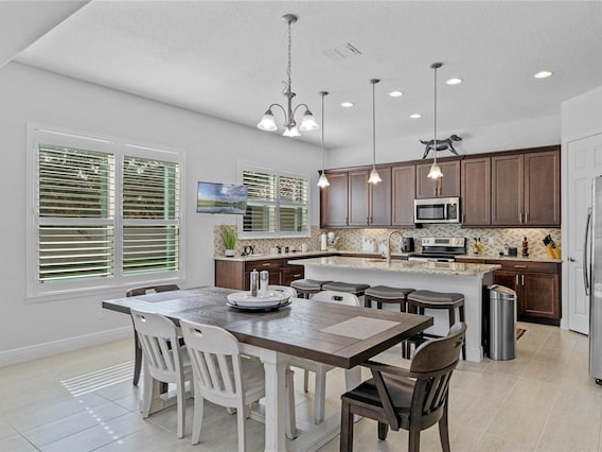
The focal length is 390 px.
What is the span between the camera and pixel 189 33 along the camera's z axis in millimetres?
3359

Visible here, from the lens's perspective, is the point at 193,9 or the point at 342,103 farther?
the point at 342,103

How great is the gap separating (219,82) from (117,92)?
1.35m

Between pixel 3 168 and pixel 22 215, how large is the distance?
0.49 meters

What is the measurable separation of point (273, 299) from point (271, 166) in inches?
178

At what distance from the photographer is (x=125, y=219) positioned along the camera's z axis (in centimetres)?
494

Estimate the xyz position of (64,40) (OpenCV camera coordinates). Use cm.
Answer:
(-210, -164, 358)

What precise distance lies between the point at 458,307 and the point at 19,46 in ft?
13.4

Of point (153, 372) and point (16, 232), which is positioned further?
point (16, 232)

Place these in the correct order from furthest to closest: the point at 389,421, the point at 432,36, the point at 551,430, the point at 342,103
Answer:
the point at 342,103
the point at 432,36
the point at 551,430
the point at 389,421

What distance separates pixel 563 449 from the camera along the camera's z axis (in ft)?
7.73

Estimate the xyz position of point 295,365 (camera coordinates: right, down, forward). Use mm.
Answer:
(-37, 940, 2664)

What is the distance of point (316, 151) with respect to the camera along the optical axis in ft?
26.3

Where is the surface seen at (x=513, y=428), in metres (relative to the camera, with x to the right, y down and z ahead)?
(1.44, 1.37, 2.62)

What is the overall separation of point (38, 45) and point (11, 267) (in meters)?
2.16

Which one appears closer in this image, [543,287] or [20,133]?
[20,133]

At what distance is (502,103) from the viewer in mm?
5162

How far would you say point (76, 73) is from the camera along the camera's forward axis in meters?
4.32

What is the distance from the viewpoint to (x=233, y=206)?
241 inches

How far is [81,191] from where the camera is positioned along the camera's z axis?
4.56 meters

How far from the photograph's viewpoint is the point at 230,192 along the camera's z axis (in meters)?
6.07

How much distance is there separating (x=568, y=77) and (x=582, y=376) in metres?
3.11

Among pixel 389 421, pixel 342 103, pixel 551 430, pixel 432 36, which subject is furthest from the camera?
pixel 342 103
